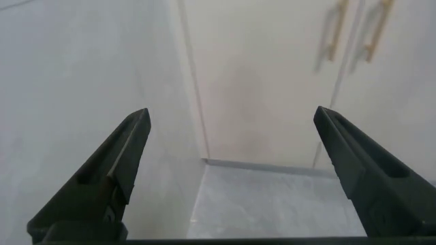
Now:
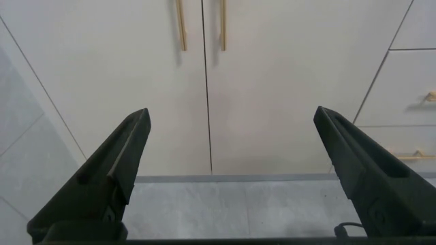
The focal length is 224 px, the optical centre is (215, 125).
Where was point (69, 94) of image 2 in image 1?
[215, 91]
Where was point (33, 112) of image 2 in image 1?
[185, 104]
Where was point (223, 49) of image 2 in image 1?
[367, 60]
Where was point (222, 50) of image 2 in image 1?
[366, 60]
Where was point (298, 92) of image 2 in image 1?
[426, 100]
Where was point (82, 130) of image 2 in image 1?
[214, 121]
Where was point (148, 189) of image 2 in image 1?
[246, 175]
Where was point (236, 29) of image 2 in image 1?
[382, 43]
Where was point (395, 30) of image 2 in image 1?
out of view
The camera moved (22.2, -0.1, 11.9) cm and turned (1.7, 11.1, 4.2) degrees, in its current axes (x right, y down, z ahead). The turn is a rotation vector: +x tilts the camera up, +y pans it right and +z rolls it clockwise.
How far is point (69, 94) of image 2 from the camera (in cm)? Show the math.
Same point in image 1: (215, 91)
Lens distortion: small
Corrected for the turn = (215, 91) rotated by (-1.7, -11.1, -4.2) degrees = (169, 99)
Shift in x = 169 - 69 = 100 px
Pixels from centre = 169 - 215 = -46 px
Depth = (focal length * move right - pixels from centre * move ahead) / shift = (224 * 22.2 - (-46) * 11.9) / 100 = (4972.8 - (-547.4)) / 100 = 5520.2 / 100 = 55.2 cm
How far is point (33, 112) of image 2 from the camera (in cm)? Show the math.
Same point in image 1: (185, 104)
Lens distortion: small
Corrected for the turn = (185, 104) rotated by (-1.7, -11.1, -4.2) degrees = (138, 114)
Shift in x = 138 - 33 = 105 px
Pixels from centre = 138 - 215 = -77 px
Depth = (focal length * move right - pixels from centre * move ahead) / shift = (224 * 22.2 - (-77) * 11.9) / 105 = (4972.8 - (-916.3)) / 105 = 5889.1 / 105 = 56.1 cm
